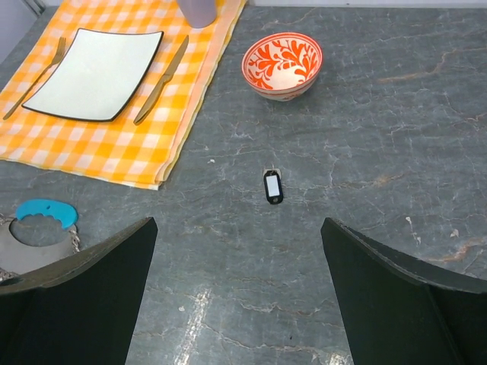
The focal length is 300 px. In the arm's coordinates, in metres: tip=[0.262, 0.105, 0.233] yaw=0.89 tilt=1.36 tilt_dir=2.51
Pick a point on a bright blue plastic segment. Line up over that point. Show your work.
Bright blue plastic segment: at (63, 212)
Where the gripper would land: (281, 290)
Offset right in the image ≈ -0.321 m
Offset up in the image ≈ 0.123 m
Image right, in the arm's axes = (cos(yaw), sin(yaw)) = (cos(0.89), sin(0.89)) = (0.629, 0.777)
Image up, in the arm's axes = (-sin(yaw), cos(yaw)) = (-0.777, 0.629)
Move = offset right · image right + offset up · image up = -0.321 · (0.629, 0.777) + 0.123 · (-0.777, 0.629) = (-0.297, -0.172) m
New position = tip + move = (0.262, 0.105) + (-0.297, -0.172) = (-0.035, -0.067) m
Distance to move = √((-0.297)² + (-0.172)²) = 0.343 m
Lined up already (within 0.02 m)? 0.343 ≥ 0.02, so no
